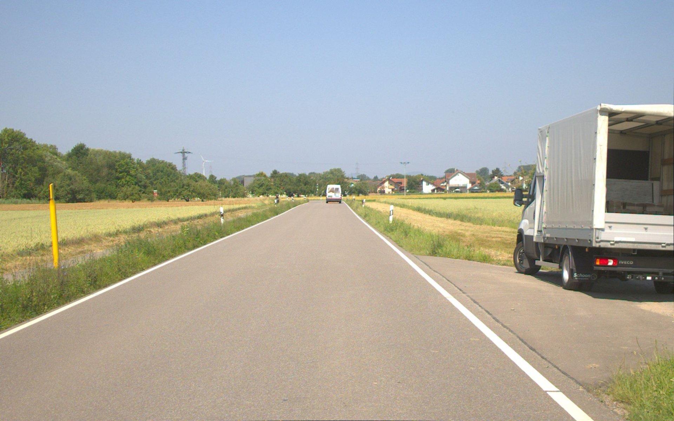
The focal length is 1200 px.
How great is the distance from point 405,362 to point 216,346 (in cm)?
212

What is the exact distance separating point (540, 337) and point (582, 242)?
6.91 m

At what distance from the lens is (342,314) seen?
568 inches

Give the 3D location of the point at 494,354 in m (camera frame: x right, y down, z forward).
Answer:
(1.49, 1.37, 11.21)

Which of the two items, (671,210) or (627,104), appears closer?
(627,104)

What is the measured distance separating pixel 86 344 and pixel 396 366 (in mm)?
3735

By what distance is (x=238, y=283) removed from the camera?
19619 millimetres

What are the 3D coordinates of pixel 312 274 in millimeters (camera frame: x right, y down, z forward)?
(-396, 1186, 21081)

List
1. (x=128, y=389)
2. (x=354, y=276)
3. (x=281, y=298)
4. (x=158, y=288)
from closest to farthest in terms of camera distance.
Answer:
(x=128, y=389), (x=281, y=298), (x=158, y=288), (x=354, y=276)

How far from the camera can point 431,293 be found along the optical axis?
17553 millimetres

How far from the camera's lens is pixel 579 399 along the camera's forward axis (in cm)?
892

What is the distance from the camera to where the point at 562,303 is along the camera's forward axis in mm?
16659

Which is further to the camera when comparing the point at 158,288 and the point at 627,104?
the point at 158,288

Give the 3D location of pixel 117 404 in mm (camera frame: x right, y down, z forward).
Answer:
(-1566, 1422, 8681)

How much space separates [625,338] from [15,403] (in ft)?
22.1

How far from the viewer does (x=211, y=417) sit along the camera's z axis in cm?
799

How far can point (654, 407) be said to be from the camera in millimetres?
8549

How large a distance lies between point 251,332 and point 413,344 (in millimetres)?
1893

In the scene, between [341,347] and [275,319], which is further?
[275,319]

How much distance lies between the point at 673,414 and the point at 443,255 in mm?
20016

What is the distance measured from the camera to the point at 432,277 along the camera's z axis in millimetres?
20570

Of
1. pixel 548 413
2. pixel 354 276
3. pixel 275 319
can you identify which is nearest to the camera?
pixel 548 413

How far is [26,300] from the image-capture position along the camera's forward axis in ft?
51.7
